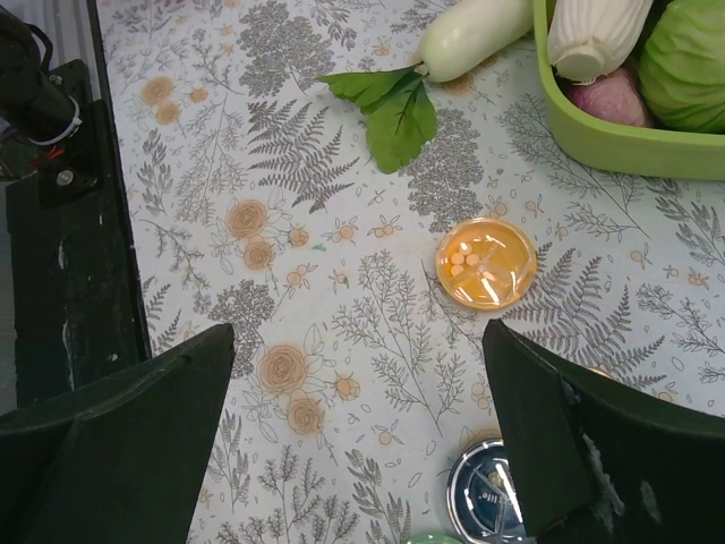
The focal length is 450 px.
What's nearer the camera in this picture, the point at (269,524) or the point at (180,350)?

the point at (180,350)

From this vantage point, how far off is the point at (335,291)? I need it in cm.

37.3 centimeters

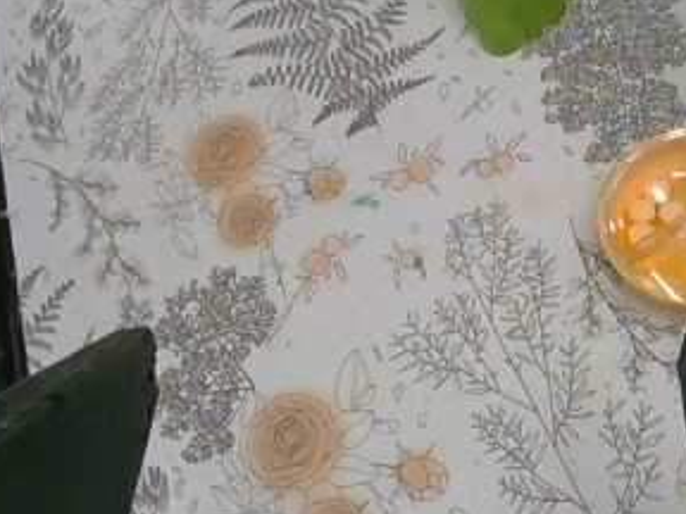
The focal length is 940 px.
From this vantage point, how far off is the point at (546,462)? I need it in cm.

34.1 centimeters

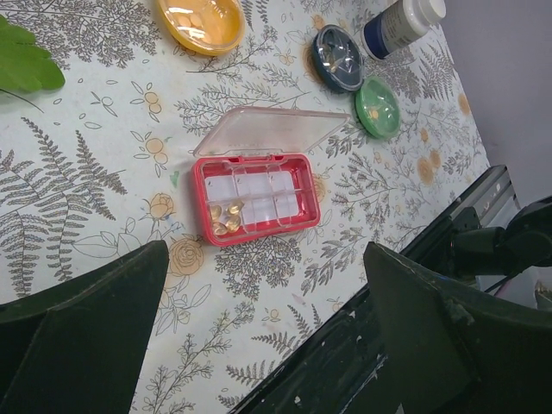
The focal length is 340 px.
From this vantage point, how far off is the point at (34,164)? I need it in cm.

19.6 centimeters

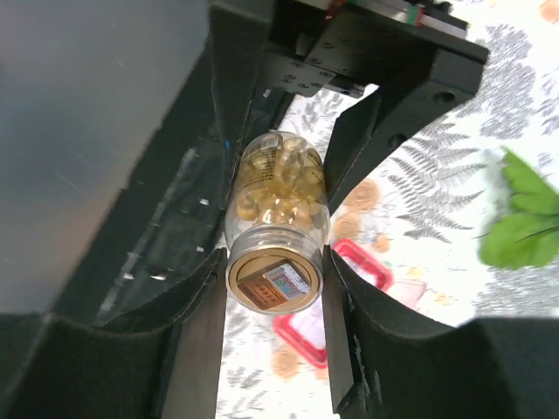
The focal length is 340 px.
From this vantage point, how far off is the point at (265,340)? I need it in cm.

33.8 centimeters

